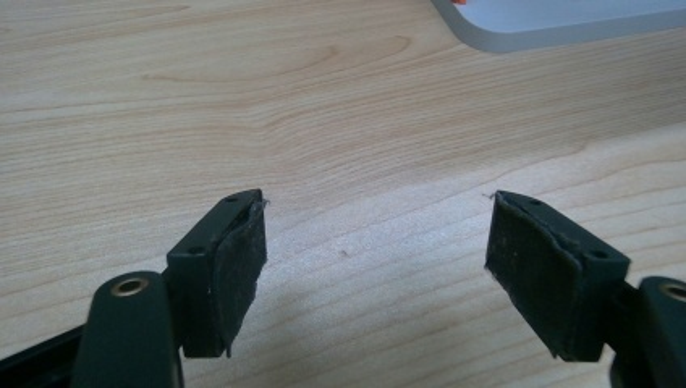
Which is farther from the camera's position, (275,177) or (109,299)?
(275,177)

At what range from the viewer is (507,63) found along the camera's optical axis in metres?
0.189

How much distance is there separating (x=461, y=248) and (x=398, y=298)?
1.25 inches

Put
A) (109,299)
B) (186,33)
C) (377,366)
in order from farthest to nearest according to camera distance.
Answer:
(186,33) → (377,366) → (109,299)

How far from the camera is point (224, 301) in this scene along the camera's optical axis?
72 mm

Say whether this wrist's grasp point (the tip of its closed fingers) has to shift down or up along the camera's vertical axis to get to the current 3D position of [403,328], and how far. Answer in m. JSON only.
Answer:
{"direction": "down", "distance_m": 0.038}

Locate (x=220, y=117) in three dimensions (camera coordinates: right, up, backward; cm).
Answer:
(-5.6, 3.6, -16.2)

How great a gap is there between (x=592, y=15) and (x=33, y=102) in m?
0.297

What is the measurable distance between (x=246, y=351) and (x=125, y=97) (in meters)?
0.133

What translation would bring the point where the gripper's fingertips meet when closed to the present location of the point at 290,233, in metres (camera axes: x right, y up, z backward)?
(-0.030, -0.007, -0.020)

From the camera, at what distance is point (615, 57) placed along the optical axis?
7.69 inches

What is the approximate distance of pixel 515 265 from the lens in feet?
0.289

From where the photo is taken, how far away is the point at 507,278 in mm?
92

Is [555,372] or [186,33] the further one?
[186,33]

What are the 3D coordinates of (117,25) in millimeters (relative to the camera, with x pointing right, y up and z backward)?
(-126, 95, -195)

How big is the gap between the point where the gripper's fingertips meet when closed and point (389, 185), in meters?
0.036

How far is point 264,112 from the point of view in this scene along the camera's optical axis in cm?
16.4

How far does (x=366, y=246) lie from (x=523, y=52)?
0.149m

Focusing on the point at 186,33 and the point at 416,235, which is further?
the point at 186,33

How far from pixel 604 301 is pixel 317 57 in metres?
0.164

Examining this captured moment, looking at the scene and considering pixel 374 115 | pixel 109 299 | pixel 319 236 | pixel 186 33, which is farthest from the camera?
pixel 186 33

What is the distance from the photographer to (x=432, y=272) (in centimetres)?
12.8

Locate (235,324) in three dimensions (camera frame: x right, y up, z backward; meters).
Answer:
(-0.024, -0.029, -0.079)

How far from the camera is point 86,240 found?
0.422 feet

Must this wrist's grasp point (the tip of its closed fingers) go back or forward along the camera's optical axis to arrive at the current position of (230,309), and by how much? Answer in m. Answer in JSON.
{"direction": "back", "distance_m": 0.037}

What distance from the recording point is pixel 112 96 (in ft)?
0.546

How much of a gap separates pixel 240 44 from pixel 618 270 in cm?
19.0
